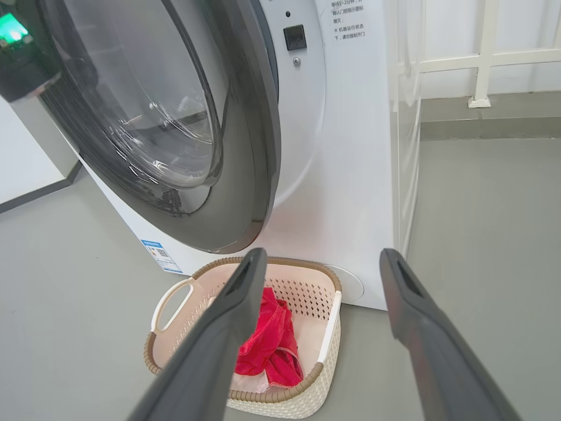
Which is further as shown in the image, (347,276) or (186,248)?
(186,248)

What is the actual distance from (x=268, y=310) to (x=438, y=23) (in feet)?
3.41

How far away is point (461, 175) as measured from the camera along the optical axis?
30.34 inches

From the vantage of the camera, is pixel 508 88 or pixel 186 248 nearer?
pixel 186 248

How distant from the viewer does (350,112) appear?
11.97 inches

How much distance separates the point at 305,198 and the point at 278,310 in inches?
6.86

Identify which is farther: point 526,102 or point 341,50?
point 526,102

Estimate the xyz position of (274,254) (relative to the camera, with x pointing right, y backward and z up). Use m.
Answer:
(-0.011, -0.526, -0.078)

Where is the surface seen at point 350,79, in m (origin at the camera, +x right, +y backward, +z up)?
(0.070, -0.283, 0.133)

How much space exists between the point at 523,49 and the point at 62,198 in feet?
6.57

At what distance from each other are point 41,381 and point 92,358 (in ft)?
0.36

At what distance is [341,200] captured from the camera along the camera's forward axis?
38.6 cm

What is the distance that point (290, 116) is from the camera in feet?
1.19

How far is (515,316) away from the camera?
1.445 feet

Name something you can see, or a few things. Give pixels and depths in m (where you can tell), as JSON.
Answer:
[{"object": "white railing", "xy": [484, 59], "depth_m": 0.840}, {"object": "washing machine door", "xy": [244, 145]}, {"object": "basket", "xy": [291, 394], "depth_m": 0.322}, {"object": "white washing machine", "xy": [344, 145], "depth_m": 0.332}, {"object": "blue label", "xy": [161, 258], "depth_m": 0.744}]

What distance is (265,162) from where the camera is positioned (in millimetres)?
269

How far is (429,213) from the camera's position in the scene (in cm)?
69.0

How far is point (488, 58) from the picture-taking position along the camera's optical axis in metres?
0.83
